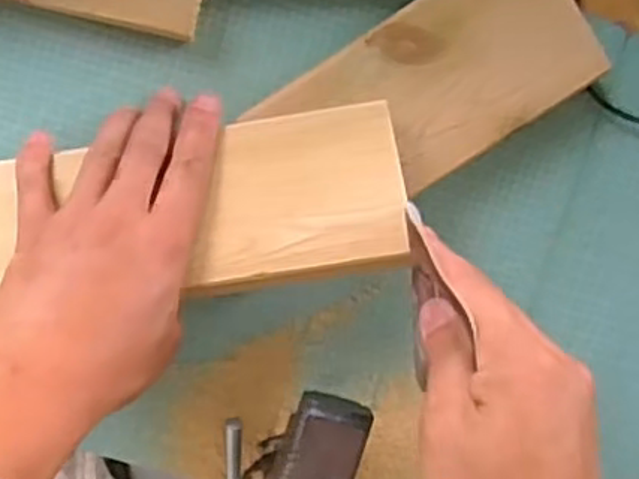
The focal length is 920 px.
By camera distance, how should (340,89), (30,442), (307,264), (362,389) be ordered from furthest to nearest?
1. (362,389)
2. (340,89)
3. (307,264)
4. (30,442)

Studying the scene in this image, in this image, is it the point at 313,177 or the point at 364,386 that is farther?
the point at 364,386

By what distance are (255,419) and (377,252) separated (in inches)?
5.37

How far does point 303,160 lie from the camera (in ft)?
1.463

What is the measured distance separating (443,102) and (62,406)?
0.244m

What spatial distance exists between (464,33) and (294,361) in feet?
0.628

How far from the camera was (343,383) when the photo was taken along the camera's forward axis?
1.677 feet

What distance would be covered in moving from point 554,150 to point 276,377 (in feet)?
0.631

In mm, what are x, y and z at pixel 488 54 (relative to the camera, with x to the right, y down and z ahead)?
(84, -92, 473)

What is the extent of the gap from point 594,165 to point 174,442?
0.271 m

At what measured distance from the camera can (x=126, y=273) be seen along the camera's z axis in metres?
0.388

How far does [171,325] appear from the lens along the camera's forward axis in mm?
404

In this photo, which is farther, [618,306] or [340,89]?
[618,306]

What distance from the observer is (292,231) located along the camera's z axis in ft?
1.414

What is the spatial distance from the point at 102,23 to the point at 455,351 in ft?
0.777

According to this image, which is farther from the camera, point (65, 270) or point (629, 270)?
point (629, 270)

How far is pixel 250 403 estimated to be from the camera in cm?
49.7

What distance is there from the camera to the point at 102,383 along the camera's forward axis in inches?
14.59

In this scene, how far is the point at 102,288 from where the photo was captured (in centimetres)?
38.1

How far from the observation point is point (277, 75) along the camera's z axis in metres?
0.486

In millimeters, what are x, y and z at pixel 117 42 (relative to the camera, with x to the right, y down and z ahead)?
(-102, -100, 461)

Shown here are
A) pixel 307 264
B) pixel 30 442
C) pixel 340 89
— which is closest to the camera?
pixel 30 442

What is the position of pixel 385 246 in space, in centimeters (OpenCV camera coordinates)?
(2.9, 0.3, 42.0)
